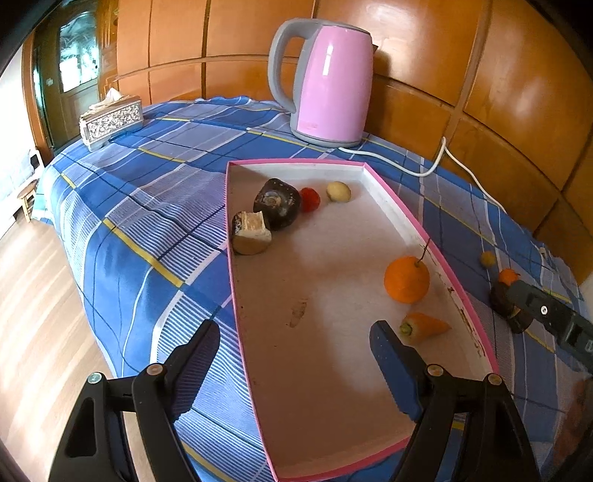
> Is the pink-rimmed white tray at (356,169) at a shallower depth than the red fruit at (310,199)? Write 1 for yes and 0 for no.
0
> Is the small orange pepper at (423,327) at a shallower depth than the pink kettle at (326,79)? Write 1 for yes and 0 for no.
1
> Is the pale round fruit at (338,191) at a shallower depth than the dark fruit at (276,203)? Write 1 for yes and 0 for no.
0
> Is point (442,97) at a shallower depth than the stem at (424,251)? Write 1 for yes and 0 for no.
0
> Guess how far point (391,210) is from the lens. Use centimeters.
25.8 centimeters or so.
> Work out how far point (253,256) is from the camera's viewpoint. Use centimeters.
Close to 19.7 centimeters.
